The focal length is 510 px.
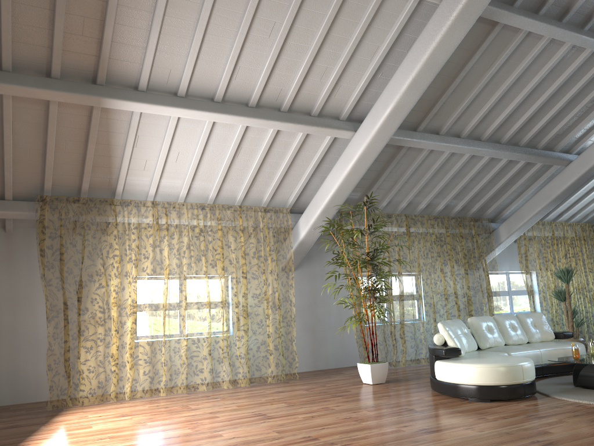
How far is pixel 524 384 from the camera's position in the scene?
5.18m

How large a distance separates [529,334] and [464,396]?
243 centimetres

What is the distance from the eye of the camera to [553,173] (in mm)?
9424

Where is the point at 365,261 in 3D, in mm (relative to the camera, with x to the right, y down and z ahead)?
(958, 538, 7170)

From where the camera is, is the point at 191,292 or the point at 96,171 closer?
the point at 96,171

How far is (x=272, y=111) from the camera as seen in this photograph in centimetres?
627

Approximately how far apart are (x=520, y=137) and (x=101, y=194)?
6.39 metres

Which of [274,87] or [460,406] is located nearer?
[460,406]

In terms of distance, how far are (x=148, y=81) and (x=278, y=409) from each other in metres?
3.75

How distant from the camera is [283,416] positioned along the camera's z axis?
4.98 meters

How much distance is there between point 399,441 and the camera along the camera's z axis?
3.84 m

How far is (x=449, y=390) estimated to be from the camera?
5457mm

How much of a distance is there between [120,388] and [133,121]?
930 cm

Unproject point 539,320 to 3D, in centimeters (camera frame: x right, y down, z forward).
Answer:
(345, 139, 734)

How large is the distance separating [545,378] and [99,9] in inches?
258

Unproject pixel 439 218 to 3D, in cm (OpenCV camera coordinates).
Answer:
(375, -11, 1349)

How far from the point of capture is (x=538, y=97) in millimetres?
7481

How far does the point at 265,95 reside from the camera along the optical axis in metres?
6.15

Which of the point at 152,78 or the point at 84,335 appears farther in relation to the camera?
the point at 84,335

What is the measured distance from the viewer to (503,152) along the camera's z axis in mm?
7967

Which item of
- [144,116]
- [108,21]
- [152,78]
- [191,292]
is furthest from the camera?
[191,292]

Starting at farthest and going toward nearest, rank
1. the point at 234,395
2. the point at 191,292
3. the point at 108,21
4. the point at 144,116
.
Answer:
the point at 191,292 → the point at 234,395 → the point at 144,116 → the point at 108,21

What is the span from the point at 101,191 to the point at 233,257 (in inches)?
225
